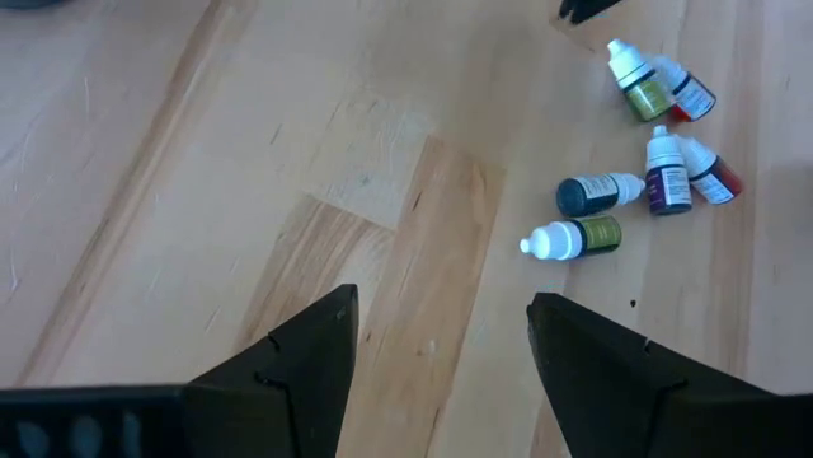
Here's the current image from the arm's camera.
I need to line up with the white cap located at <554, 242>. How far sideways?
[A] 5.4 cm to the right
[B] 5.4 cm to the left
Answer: [A] 5.4 cm to the right
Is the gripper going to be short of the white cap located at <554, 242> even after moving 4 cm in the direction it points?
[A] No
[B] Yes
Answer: [B] Yes
